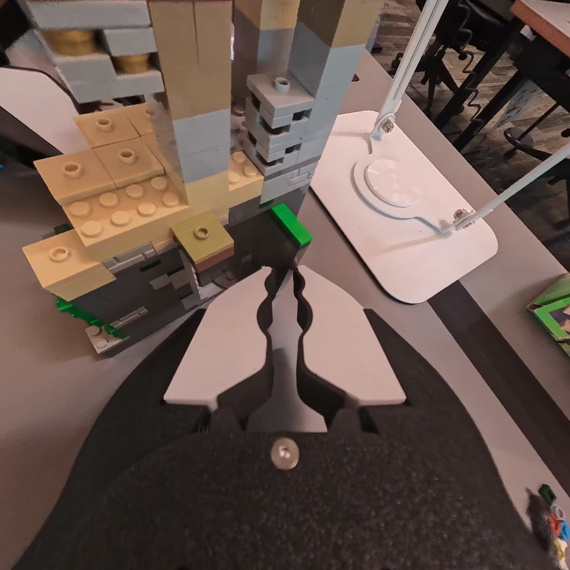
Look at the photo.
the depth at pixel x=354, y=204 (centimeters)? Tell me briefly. In camera coordinates, pixel x=354, y=204 has a depth of 23.1cm.
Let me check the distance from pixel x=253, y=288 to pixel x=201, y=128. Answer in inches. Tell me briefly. In the real scene, pixel x=253, y=288 and pixel x=201, y=128 are separated by 2.4in, point to point.
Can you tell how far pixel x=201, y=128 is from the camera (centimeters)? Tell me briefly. Seen from the camera, pixel x=201, y=128 lies at a depth of 6.4cm.
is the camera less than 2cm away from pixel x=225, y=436 No.
